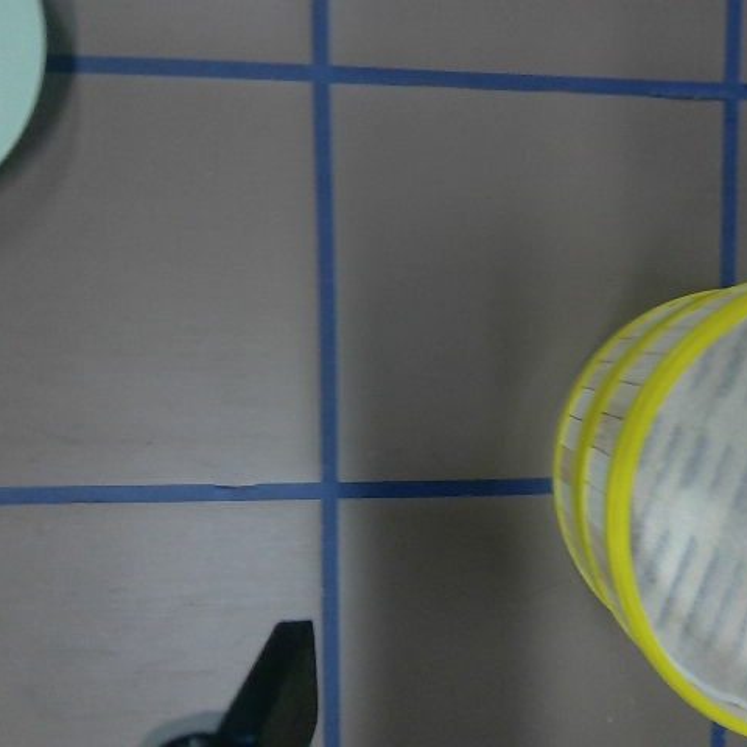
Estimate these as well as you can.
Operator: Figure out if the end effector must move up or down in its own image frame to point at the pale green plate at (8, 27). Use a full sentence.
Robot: In the gripper's camera frame, the direction toward the pale green plate at (8, 27) is up.
